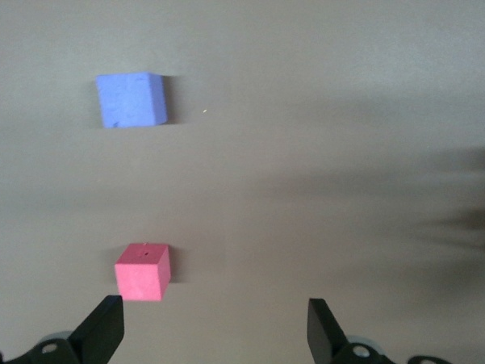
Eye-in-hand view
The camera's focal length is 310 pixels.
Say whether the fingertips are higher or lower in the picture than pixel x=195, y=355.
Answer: higher
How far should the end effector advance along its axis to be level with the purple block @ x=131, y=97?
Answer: 20 cm
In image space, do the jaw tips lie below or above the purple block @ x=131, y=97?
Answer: below
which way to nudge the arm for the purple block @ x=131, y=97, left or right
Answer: left
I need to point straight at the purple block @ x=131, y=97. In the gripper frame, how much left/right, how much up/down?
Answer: left by 11 cm; up by 16 cm
